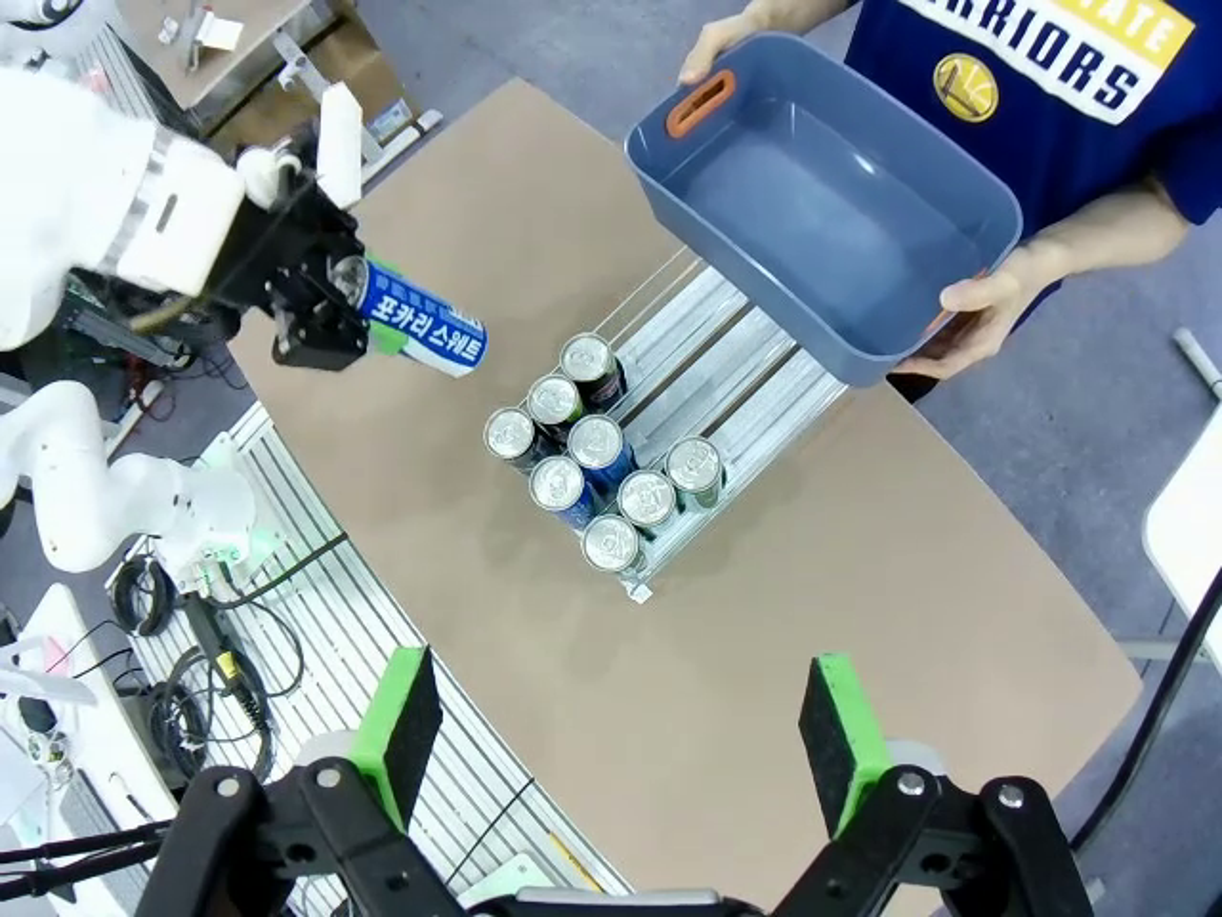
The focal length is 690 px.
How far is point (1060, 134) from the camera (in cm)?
45.0
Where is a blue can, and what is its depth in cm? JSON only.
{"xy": [600, 449], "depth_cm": 63.4}
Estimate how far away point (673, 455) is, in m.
0.63
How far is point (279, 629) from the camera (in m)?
0.95
